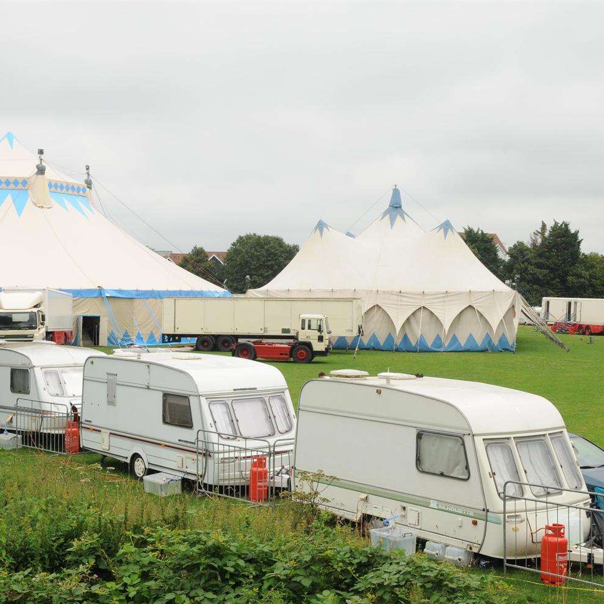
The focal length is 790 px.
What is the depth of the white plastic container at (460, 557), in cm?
835.9
